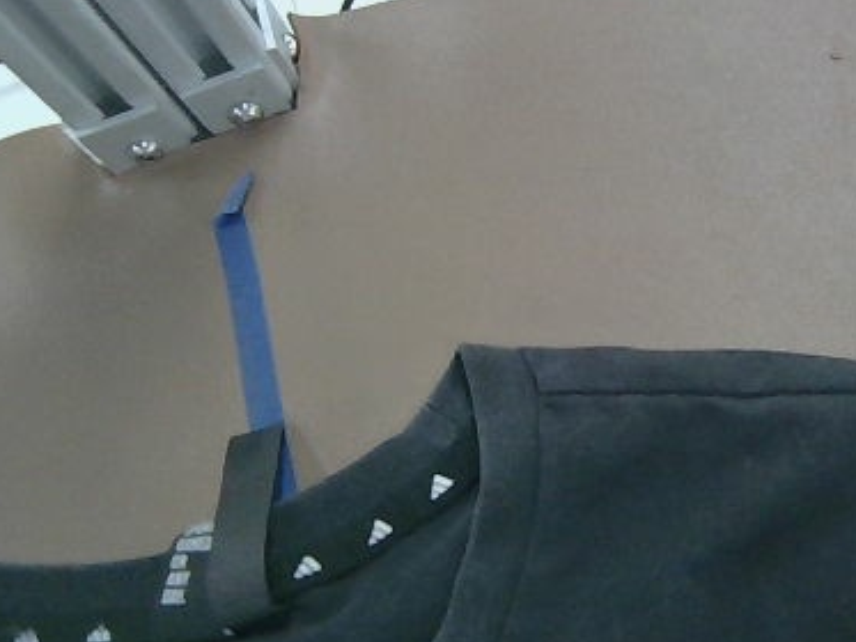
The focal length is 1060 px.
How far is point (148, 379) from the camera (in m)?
0.302
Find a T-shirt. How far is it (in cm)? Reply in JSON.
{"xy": [634, 594], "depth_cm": 24.9}
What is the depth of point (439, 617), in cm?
25.5
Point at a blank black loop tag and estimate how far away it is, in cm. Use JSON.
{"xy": [237, 590], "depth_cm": 25.7}
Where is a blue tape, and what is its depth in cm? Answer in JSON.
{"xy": [232, 230], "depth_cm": 31.7}
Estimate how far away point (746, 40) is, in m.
0.317
